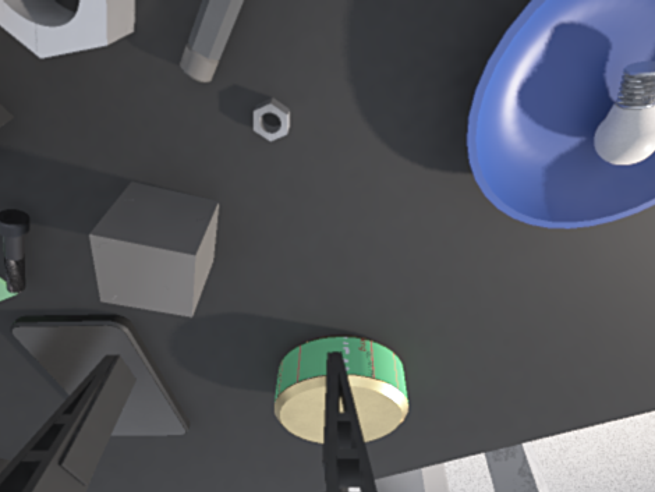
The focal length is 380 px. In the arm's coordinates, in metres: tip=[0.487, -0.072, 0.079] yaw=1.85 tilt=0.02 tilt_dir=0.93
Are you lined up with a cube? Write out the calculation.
Cube: at (155, 250)
Spot straight below the gripper: (265, 216)
Error right in the picture ≈ -0.035 m
Error up in the picture ≈ 0.013 m (measured parallel to the ground, though from here the point appears below the landing spot)
Picture right, in the arm's axes = (cos(yaw), sin(yaw)) = (cos(1.85), sin(1.85)) = (-0.276, 0.961)
Picture up, in the arm's axes = (-sin(yaw), cos(yaw)) = (-0.961, -0.276)
Move = error right × picture right + error up × picture up = -0.035 × (-0.276, 0.961) + 0.013 × (-0.961, -0.276) = (-0.003, -0.037) m
Target = tip + move = (0.487, -0.072) + (-0.003, -0.037) = (0.484, -0.109) m
Length of the move = √((-0.003)² + (-0.037)²) = 0.037 m
Lined up (within 0.02 m)? 0.037 ≥ 0.02, so no
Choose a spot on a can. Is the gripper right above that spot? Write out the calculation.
Can: at (367, 382)
Spot straight below the gripper: (265, 216)
Error right in the picture ≈ 0.048 m
Error up in the picture ≈ -0.094 m
Picture right, in the arm's axes = (cos(yaw), sin(yaw)) = (cos(1.85), sin(1.85)) = (-0.276, 0.961)
Picture up, in the arm's axes = (-sin(yaw), cos(yaw)) = (-0.961, -0.276)
Move = error right × picture right + error up × picture up = 0.048 × (-0.276, 0.961) + (-0.094) × (-0.961, -0.276) = (0.077, 0.072) m
Target = tip + move = (0.487, -0.072) + (0.077, 0.072) = (0.564, 0.000) m
Length of the move = √(0.077² + 0.072²) = 0.105 m
Lined up (within 0.02 m)? 0.105 ≥ 0.02, so no
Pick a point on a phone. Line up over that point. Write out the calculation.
Phone: at (85, 347)
Spot straight below the gripper: (265, 216)
Error right in the picture ≈ -0.124 m
Error up in the picture ≈ -0.088 m
Picture right, in the arm's axes = (cos(yaw), sin(yaw)) = (cos(1.85), sin(1.85)) = (-0.276, 0.961)
Picture up, in the arm's axes = (-sin(yaw), cos(yaw)) = (-0.961, -0.276)
Move = error right × picture right + error up × picture up = -0.124 × (-0.276, 0.961) + (-0.088) × (-0.961, -0.276) = (0.119, -0.095) m
Target = tip + move = (0.487, -0.072) + (0.119, -0.095) = (0.606, -0.167) m
Length of the move = √(0.119² + (-0.095)²) = 0.152 m
Lined up before moving (within 0.02 m)? 0.152 ≥ 0.02, so no
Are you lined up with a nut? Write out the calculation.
Nut: at (266, 128)
Spot straight below the gripper: (265, 216)
Error right in the picture ≈ 0.009 m
Error up in the picture ≈ 0.045 m
Picture right, in the arm's axes = (cos(yaw), sin(yaw)) = (cos(1.85), sin(1.85)) = (-0.276, 0.961)
Picture up, in the arm's axes = (-sin(yaw), cos(yaw)) = (-0.961, -0.276)
Move = error right × picture right + error up × picture up = 0.009 × (-0.276, 0.961) + 0.045 × (-0.961, -0.276) = (-0.046, -0.004) m
Target = tip + move = (0.487, -0.072) + (-0.046, -0.004) = (0.441, -0.076) m
Length of the move = √((-0.046)² + (-0.004)²) = 0.046 m
Lined up (within 0.02 m)? 0.046 ≥ 0.02, so no
